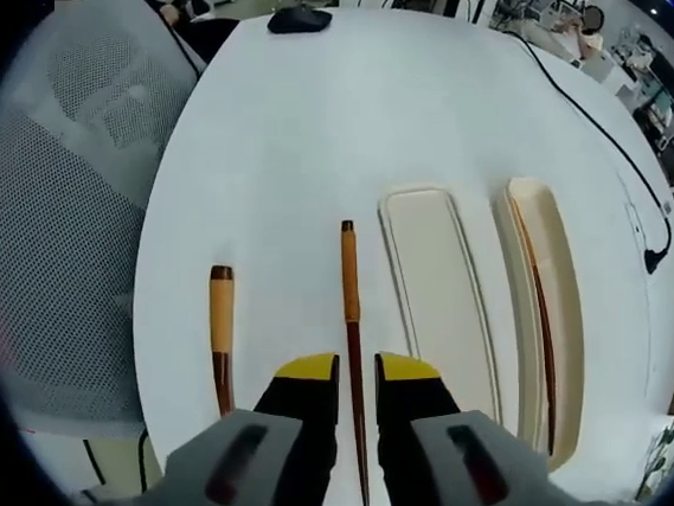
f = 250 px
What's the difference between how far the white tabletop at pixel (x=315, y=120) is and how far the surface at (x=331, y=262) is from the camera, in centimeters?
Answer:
Looks like 3.8 centimetres.
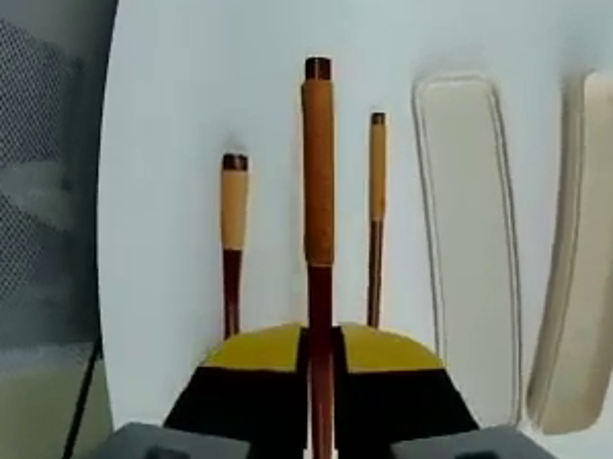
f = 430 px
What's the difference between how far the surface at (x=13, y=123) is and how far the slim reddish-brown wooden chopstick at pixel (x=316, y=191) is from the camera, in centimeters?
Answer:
Looks like 10.2 centimetres.
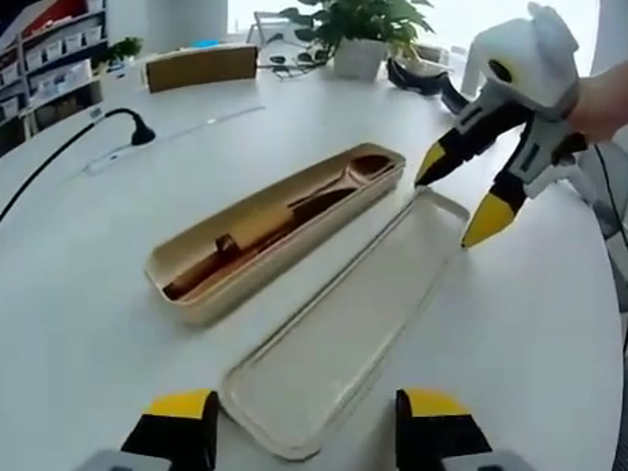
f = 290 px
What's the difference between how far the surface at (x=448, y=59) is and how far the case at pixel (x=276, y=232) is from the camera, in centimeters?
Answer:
Looks like 118.4 centimetres.
